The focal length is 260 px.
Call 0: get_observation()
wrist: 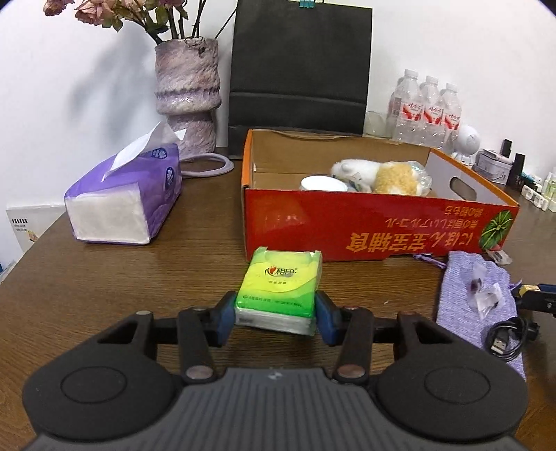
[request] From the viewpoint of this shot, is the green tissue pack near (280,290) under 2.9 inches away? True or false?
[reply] False
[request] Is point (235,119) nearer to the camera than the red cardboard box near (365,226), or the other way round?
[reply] Out of the red cardboard box near (365,226) and point (235,119), closest to the camera is the red cardboard box near (365,226).
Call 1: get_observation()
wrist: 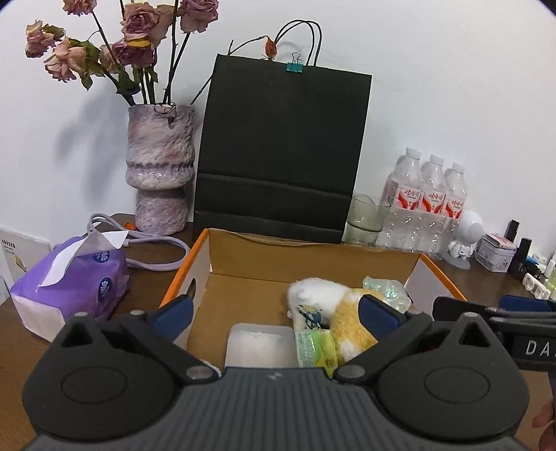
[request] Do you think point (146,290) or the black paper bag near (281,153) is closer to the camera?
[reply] In the comparison between point (146,290) and the black paper bag near (281,153), the closer to the camera is point (146,290).
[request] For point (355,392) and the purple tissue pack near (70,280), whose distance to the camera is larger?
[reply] Between point (355,392) and the purple tissue pack near (70,280), the greater distance from the camera belongs to the purple tissue pack near (70,280).
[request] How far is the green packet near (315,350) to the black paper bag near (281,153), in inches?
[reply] The distance separating the green packet near (315,350) and the black paper bag near (281,153) is roughly 11.7 inches.
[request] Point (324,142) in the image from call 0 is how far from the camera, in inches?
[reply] The camera is separated from point (324,142) in the image from call 0 by 15.1 inches.
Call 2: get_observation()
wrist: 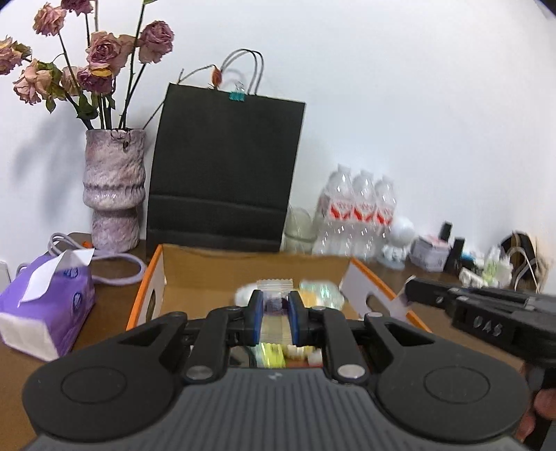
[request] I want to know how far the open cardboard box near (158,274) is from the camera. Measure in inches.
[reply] The image puts the open cardboard box near (158,274) at a depth of 13.2 inches.
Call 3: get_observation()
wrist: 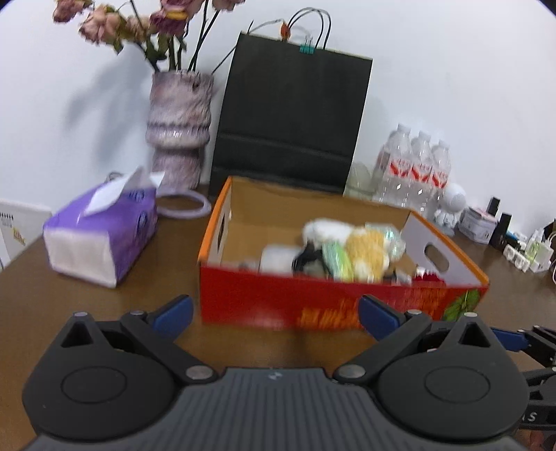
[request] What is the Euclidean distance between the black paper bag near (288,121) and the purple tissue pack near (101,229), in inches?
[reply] The vector from the black paper bag near (288,121) to the purple tissue pack near (101,229) has a length of 13.9 inches.
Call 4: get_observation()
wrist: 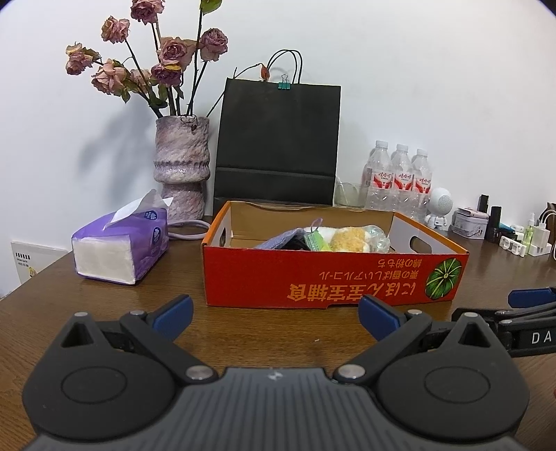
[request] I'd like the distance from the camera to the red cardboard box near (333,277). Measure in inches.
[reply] The camera's distance to the red cardboard box near (333,277) comes out to 10.2 inches.
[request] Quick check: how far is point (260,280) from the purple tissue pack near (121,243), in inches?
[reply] The estimated distance from the purple tissue pack near (121,243) to point (260,280) is 6.6 inches.
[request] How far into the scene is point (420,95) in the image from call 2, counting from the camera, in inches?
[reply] The camera's distance to point (420,95) in the image from call 2 comes out to 21.8 inches.
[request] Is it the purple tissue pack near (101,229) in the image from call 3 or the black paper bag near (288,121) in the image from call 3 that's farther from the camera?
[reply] In terms of distance to the camera, between the purple tissue pack near (101,229) in the image from call 3 and the black paper bag near (288,121) in the image from call 3 the larger belongs to the black paper bag.
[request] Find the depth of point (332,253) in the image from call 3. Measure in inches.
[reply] Point (332,253) in the image from call 3 sits 9.5 inches from the camera.
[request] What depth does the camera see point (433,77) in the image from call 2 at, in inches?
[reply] From where the picture was taken, point (433,77) in the image from call 2 is about 21.2 inches away.
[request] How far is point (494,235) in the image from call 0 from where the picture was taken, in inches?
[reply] The image puts point (494,235) in the image from call 0 at a depth of 9.0 inches.
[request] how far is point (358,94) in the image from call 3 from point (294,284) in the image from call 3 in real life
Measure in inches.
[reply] Taking depth into account, point (294,284) in the image from call 3 and point (358,94) in the image from call 3 are 14.9 inches apart.
